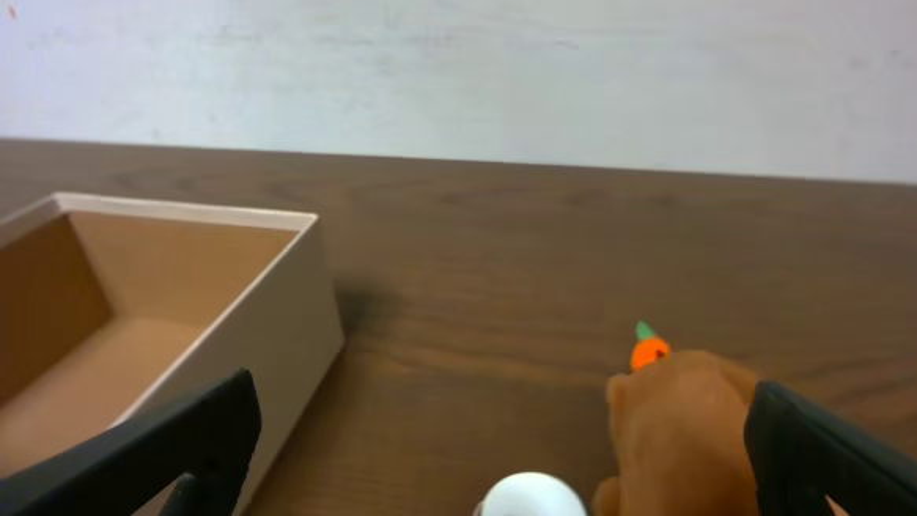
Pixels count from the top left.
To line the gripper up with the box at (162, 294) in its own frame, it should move 23.5 cm left and 11.5 cm down.
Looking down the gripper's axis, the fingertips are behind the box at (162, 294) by 22.8 cm.
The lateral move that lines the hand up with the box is 23.5 cm left.
